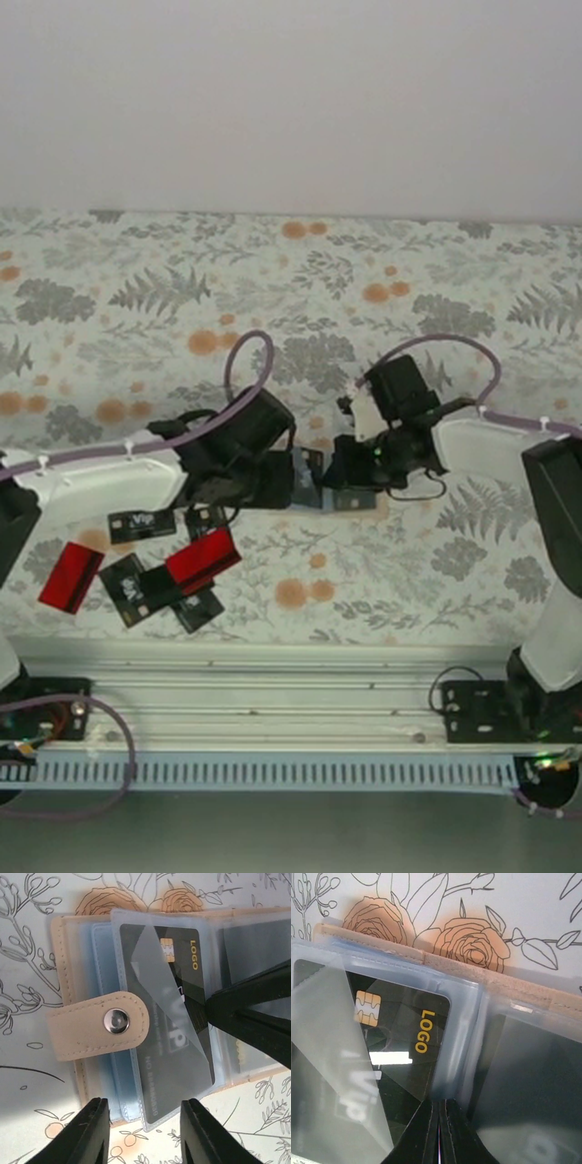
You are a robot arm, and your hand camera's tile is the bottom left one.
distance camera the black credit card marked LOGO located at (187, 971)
Depth: 13.3 cm.
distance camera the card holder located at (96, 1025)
Depth: 10.1 cm.
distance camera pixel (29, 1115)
Depth: 11.9 cm.
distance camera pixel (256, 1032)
Depth: 12.9 cm.
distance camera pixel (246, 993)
Depth: 12.4 cm.
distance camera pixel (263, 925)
Depth: 15.7 cm.
